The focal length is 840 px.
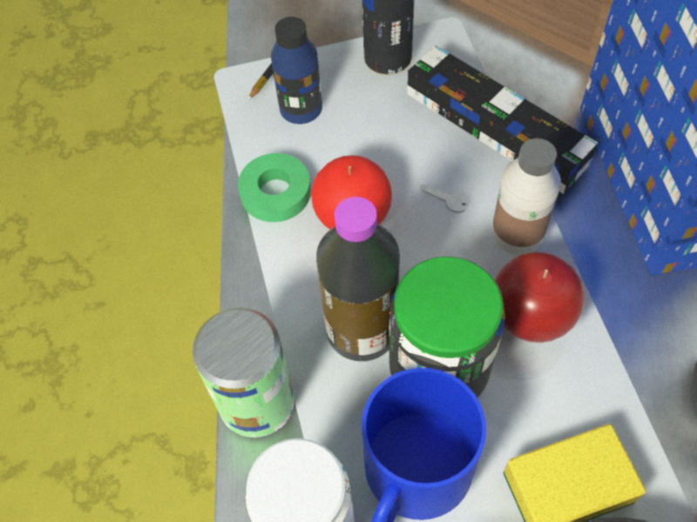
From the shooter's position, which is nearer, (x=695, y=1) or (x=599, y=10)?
(x=695, y=1)

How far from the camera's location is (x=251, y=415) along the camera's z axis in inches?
26.11

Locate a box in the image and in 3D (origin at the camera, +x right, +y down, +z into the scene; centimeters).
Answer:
(496, 112), at (14.7, -14.8, 83.3)

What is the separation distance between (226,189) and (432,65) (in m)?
0.25

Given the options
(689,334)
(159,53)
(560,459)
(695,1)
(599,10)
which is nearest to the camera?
(695,1)

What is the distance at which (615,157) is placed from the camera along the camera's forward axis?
0.81 meters

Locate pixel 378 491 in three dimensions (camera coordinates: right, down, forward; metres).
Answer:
(0.024, 0.182, 0.657)

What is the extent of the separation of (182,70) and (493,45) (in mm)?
1348

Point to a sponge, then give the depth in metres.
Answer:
(574, 478), 0.651 metres

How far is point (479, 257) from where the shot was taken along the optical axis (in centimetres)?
79.4

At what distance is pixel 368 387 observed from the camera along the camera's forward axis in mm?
733

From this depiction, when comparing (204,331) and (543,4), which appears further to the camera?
(543,4)

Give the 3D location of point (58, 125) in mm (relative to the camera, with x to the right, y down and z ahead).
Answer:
(-709, -331, 2046)

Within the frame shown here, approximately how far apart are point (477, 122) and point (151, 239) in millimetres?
1178

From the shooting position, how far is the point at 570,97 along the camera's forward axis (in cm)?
88.9

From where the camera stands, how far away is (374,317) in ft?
2.21

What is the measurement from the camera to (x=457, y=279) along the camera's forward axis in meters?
0.64

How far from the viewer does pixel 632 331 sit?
75.0 cm

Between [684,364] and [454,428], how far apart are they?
0.699ft

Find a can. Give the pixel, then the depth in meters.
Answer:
[245, 371], 0.613 meters
